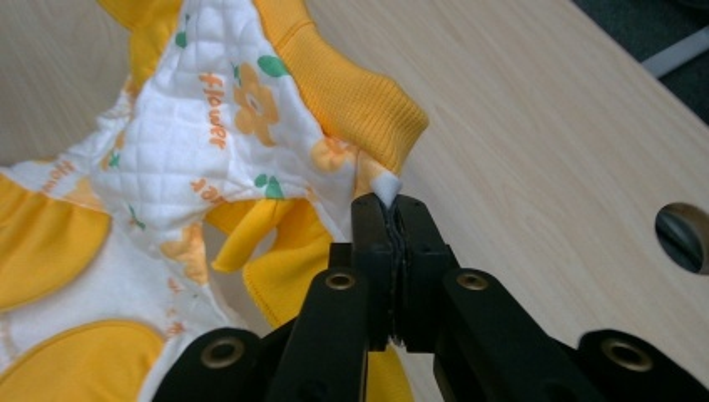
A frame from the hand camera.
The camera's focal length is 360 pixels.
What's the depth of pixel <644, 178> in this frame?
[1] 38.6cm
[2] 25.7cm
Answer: 2
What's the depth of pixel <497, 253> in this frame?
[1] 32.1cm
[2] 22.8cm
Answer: 2
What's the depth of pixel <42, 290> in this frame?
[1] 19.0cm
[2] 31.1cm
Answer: 1
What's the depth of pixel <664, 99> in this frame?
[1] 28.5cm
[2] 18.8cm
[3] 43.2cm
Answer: 1
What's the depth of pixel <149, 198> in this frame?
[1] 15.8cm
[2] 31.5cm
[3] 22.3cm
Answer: 1
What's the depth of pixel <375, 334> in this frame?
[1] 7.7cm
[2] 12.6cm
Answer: 1
